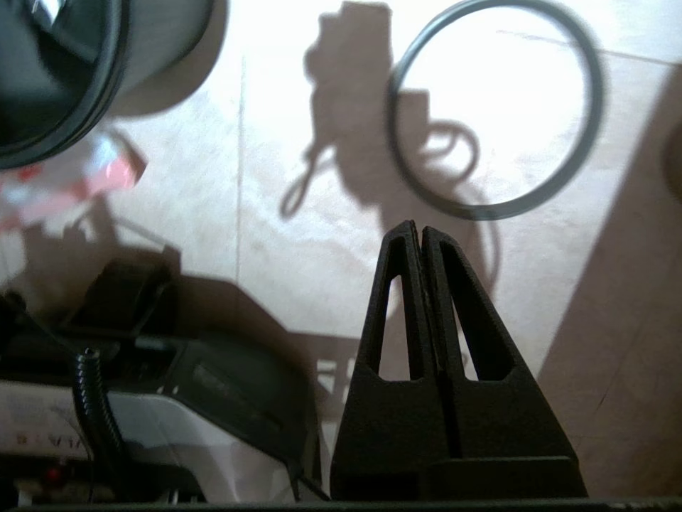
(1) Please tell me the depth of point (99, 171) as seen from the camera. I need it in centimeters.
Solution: 54.4
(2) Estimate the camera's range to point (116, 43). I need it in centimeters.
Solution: 27.8
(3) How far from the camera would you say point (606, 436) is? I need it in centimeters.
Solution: 78.6
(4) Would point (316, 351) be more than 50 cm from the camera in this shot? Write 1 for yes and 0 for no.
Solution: 1
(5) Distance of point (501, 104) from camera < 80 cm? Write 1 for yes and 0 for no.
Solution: 1
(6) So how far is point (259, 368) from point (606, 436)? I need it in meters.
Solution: 0.647
